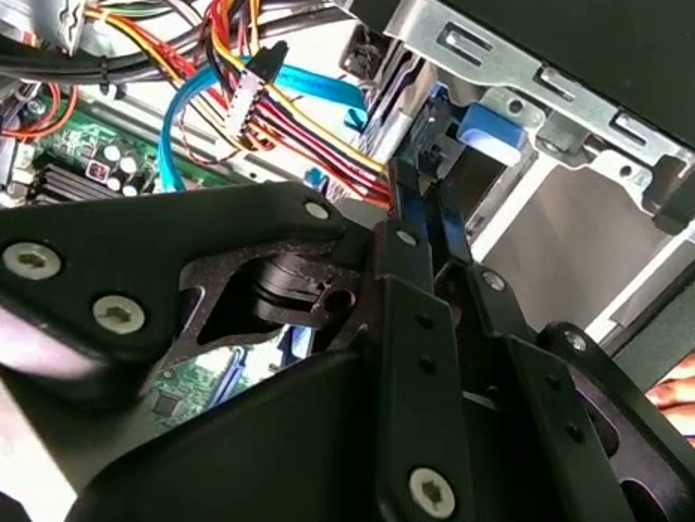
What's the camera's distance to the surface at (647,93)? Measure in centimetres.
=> Maybe 12.9 centimetres.
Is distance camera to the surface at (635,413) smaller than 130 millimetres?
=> yes
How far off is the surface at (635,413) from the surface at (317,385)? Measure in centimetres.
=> Looks like 6.1 centimetres.
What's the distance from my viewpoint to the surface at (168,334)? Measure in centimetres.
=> About 7.3 centimetres from the camera.
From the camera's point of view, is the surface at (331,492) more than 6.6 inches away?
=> no
